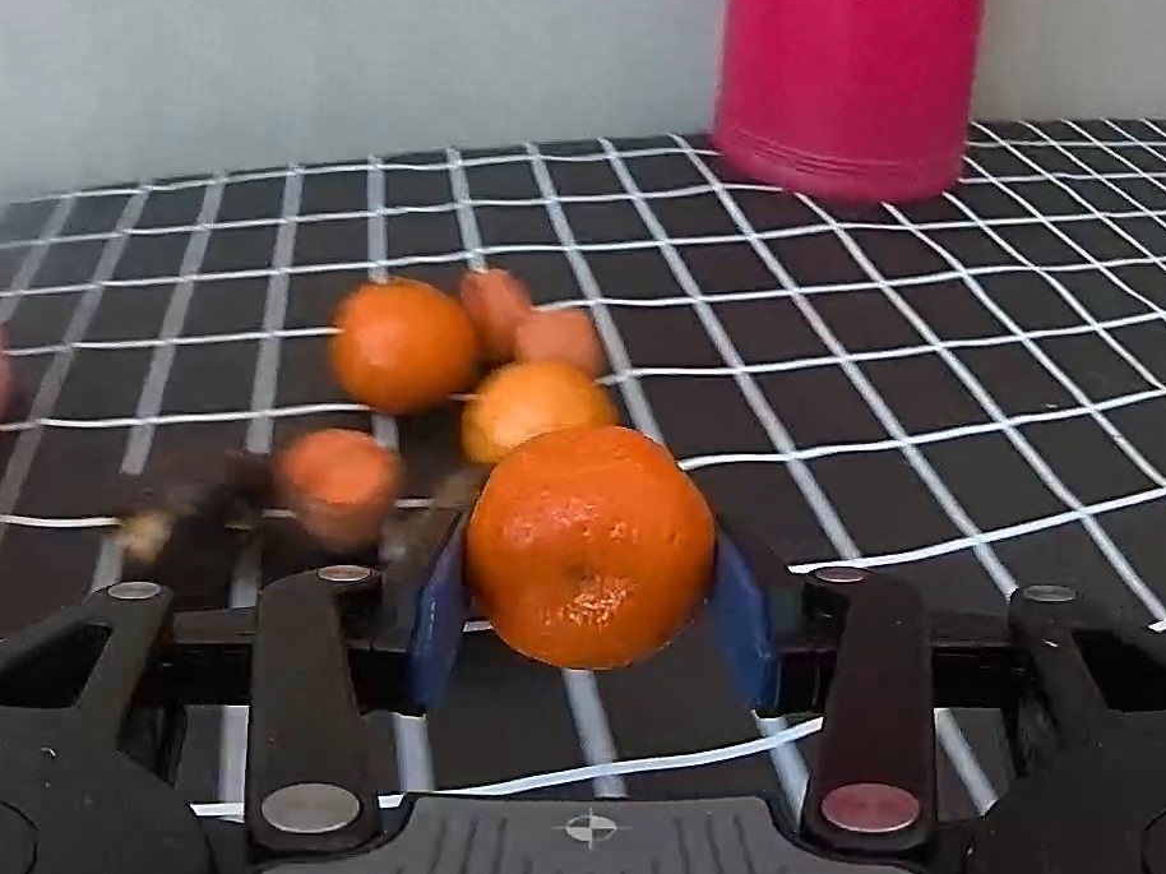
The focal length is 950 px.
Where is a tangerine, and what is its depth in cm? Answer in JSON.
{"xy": [588, 541], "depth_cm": 12.1}
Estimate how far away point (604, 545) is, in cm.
12.1
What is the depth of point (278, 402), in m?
0.295
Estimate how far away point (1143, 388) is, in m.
0.311
